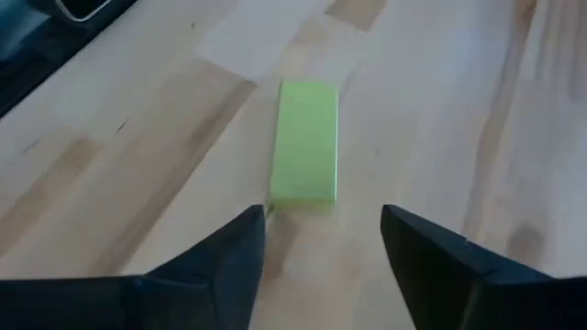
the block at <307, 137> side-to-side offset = 0.7 centimeters to the left
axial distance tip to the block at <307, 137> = 4.5 centimeters
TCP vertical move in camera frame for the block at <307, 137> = up
